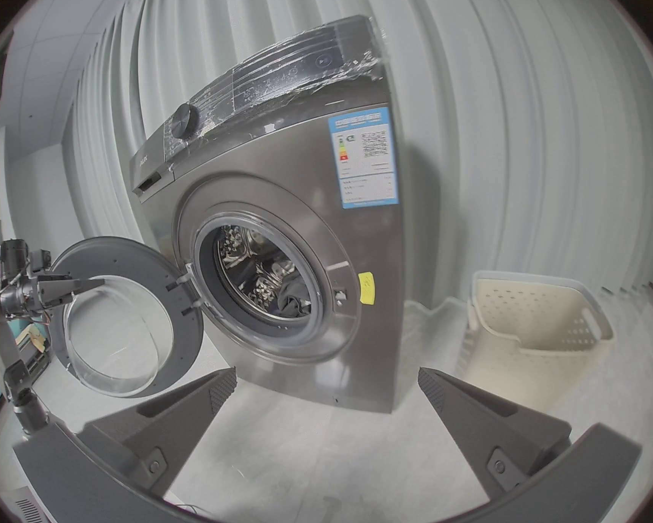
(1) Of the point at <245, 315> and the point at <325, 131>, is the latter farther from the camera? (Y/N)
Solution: N.
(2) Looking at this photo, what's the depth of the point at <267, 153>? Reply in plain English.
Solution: The estimated depth of the point at <267, 153> from the camera is 23.7 cm.
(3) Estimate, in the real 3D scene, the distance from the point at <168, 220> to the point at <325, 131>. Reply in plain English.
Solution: The point at <168, 220> and the point at <325, 131> sit about 39.3 cm from each other.
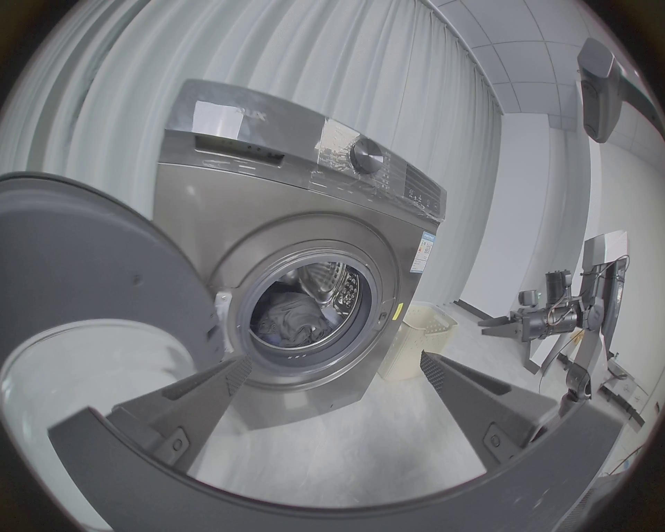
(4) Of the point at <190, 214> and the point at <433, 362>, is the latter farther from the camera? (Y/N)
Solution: N.
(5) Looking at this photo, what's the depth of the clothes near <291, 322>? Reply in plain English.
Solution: The estimated depth of the clothes near <291, 322> from the camera is 50.1 cm.
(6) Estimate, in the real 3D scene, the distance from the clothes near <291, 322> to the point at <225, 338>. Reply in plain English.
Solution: The clothes near <291, 322> and the point at <225, 338> sit about 23.4 cm from each other.
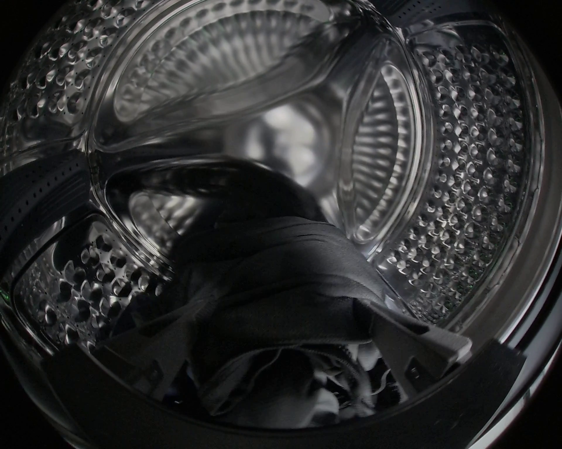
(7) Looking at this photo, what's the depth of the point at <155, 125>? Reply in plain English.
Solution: The estimated depth of the point at <155, 125> from the camera is 10.5 cm.
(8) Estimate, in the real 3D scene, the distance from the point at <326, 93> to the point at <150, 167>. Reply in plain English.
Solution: The point at <326, 93> and the point at <150, 167> sit about 19.3 cm from each other.
